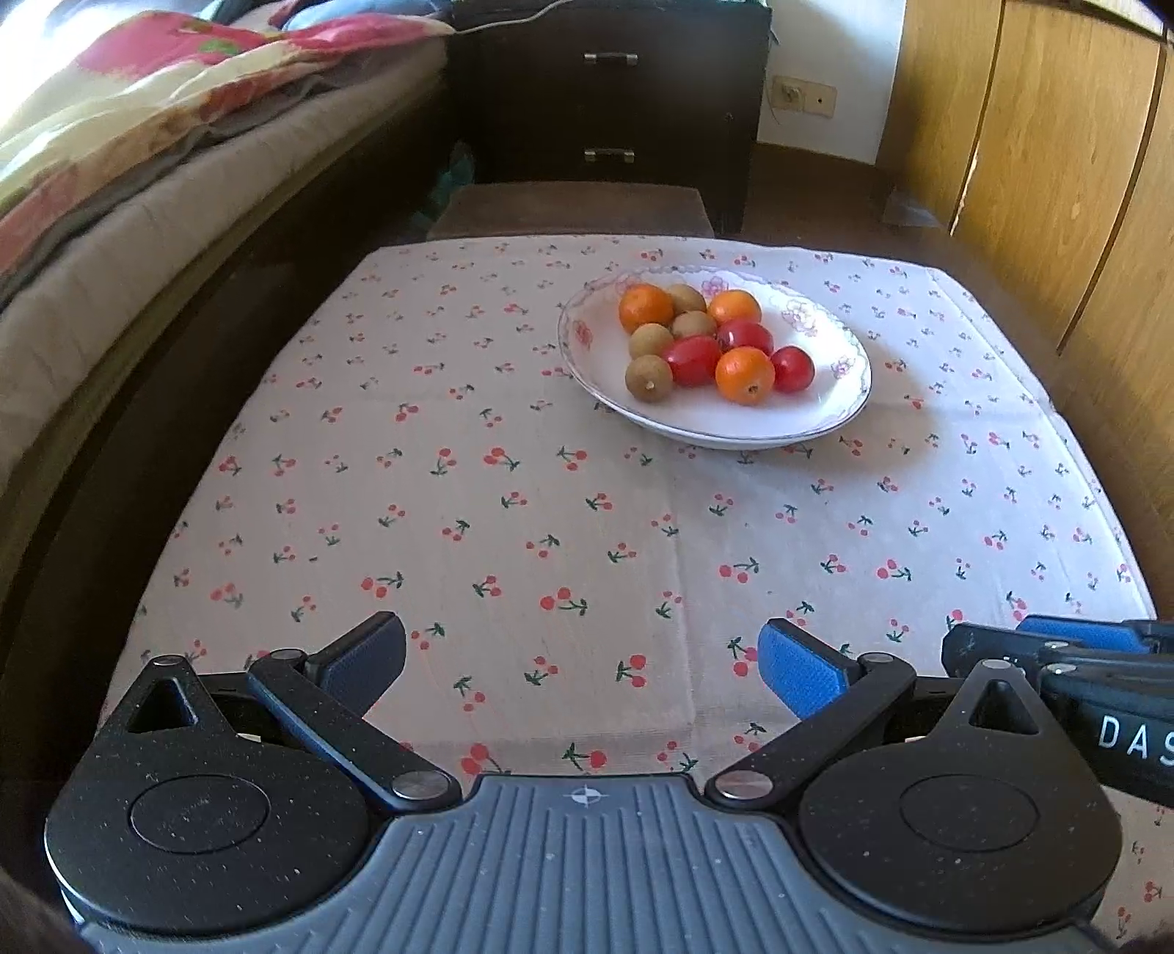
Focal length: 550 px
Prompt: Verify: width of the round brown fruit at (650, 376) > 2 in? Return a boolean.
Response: false

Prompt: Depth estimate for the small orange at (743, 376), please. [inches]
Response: 11.1

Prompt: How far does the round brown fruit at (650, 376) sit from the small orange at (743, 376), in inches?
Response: 2.0

